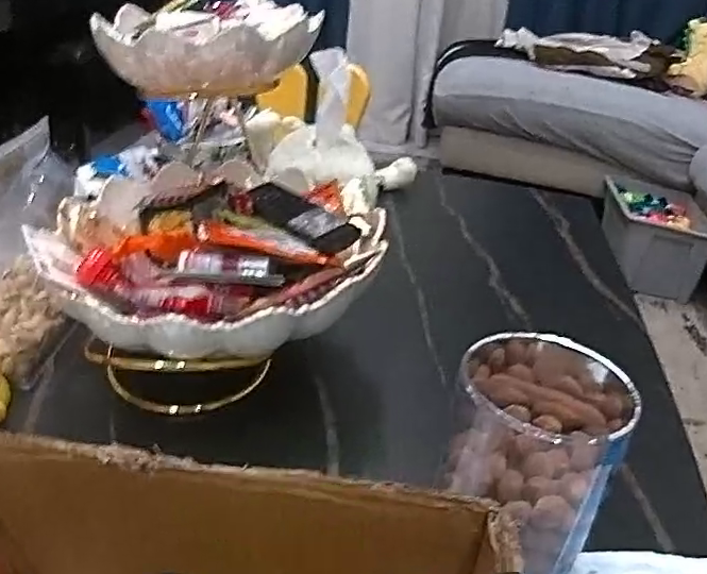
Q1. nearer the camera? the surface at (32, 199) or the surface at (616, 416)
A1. the surface at (616, 416)

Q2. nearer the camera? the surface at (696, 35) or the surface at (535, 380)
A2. the surface at (535, 380)

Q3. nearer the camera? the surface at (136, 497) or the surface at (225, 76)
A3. the surface at (136, 497)

